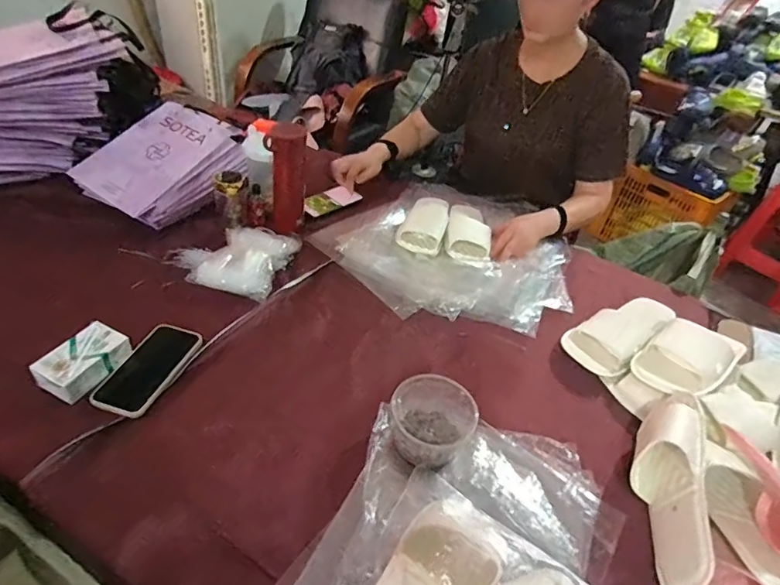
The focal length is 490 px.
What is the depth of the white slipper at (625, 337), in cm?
89.8
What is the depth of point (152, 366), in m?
0.73
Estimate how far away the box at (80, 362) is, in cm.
71.8
